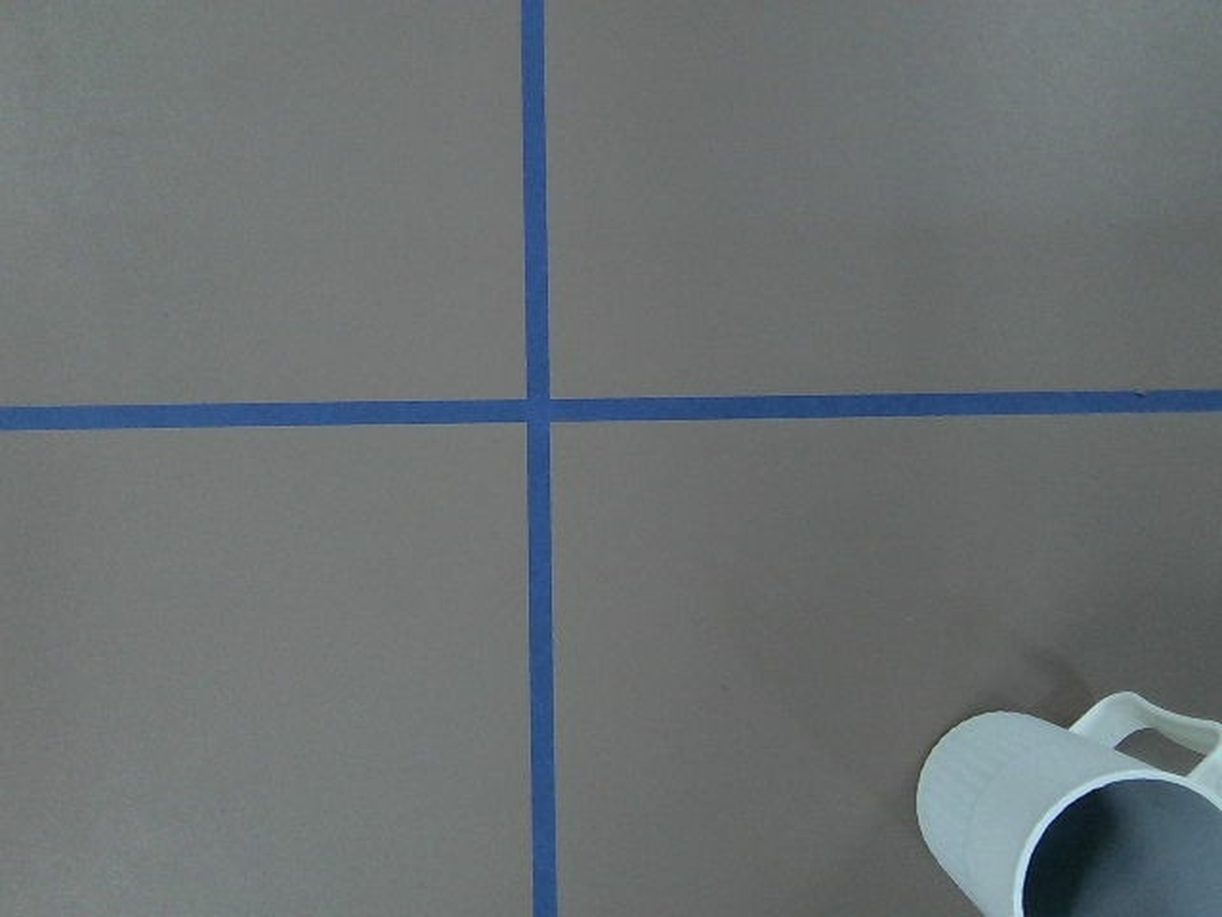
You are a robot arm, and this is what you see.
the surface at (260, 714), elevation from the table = 0.0cm
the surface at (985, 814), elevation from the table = 6.4cm
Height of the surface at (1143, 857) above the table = 4.8cm
